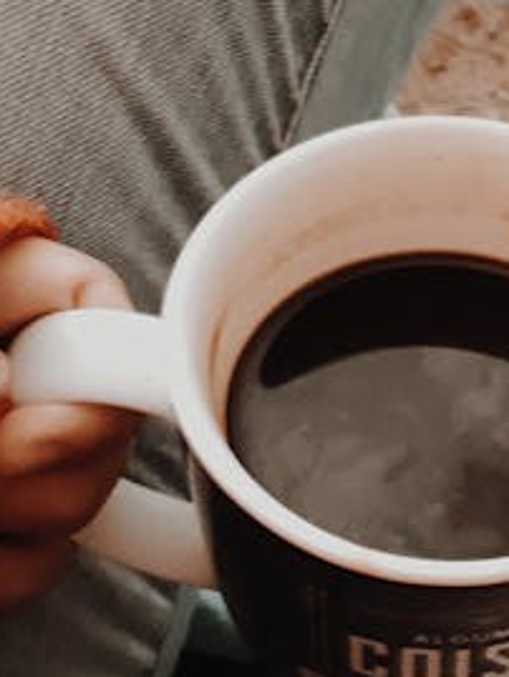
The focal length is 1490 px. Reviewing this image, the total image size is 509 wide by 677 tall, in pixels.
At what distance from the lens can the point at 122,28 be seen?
0.44m

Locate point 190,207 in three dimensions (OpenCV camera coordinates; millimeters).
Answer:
(-19, -40, 461)

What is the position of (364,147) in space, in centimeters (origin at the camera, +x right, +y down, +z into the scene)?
(3, -5, 36)

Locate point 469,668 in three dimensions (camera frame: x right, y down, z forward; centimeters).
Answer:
(5, 7, 31)

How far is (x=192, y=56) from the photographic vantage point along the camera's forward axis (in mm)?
450

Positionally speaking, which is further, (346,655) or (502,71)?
(502,71)

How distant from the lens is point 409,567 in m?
0.29

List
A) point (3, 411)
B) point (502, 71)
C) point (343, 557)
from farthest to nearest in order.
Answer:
1. point (502, 71)
2. point (3, 411)
3. point (343, 557)

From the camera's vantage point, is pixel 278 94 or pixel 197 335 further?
pixel 278 94

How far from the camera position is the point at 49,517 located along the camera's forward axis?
36 centimetres

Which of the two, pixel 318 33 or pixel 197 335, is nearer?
pixel 197 335

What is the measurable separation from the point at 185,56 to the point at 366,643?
0.68 ft

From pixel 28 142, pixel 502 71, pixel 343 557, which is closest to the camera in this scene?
pixel 343 557

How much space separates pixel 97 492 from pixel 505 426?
11 cm

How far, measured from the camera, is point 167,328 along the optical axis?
12.8 inches

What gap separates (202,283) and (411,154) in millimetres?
68

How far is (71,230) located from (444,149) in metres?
0.12

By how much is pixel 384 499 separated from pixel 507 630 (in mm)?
70

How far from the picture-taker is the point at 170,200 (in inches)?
17.9

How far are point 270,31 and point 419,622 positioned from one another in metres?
0.23

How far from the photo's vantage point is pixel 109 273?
1.27ft

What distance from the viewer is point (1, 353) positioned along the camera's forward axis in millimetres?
358

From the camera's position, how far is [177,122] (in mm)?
451
